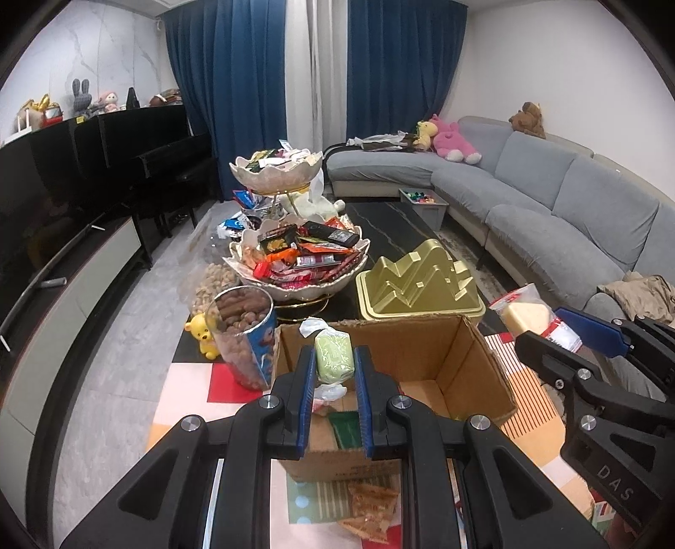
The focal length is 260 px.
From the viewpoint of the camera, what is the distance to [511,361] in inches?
15.73

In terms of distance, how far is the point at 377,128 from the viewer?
220.6 cm

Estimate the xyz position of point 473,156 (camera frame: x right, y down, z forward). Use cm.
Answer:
(116.7, -109.5, 175.8)

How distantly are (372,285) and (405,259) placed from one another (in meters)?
0.064

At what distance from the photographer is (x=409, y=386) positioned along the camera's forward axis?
1.209ft

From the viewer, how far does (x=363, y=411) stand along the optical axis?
0.081m

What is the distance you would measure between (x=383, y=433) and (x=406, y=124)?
2803 millimetres

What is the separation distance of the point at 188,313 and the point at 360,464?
1.151m

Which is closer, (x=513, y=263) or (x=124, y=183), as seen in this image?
(x=513, y=263)

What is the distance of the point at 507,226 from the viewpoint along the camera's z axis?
38.00 inches

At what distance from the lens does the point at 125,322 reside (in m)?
1.031

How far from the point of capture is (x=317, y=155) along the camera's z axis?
479 millimetres

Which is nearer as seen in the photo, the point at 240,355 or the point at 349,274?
the point at 240,355

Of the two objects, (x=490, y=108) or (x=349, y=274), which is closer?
(x=349, y=274)

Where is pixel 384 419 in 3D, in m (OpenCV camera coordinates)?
(0.016, 0.042, 0.075)

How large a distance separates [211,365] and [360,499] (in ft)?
1.077

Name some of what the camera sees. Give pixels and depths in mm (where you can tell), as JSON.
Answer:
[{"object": "grey sofa", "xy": [570, 219]}, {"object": "green wrapped snack", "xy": [333, 354], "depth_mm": 118}, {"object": "gold mountain-shaped container", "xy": [422, 283], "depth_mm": 357}, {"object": "open cardboard box", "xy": [477, 363], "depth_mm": 269}, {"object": "TV cabinet", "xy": [64, 291]}]

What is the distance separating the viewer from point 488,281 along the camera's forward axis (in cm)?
123.1
